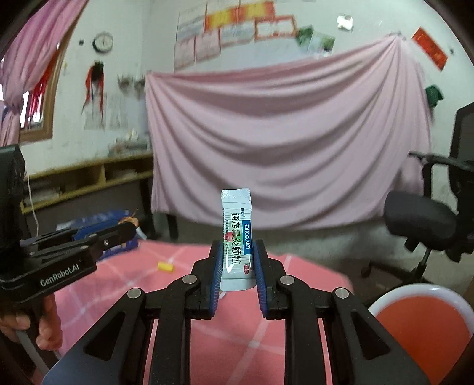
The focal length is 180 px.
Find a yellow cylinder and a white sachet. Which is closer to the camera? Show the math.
Yellow cylinder: at (165, 266), depth: about 29.1 cm
White sachet: at (237, 237), depth: about 12.5 cm
Comparison: 12.5 < 29.1
Closer: white sachet
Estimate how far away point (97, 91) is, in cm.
87.2
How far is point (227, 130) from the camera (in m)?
1.00
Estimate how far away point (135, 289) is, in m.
0.07
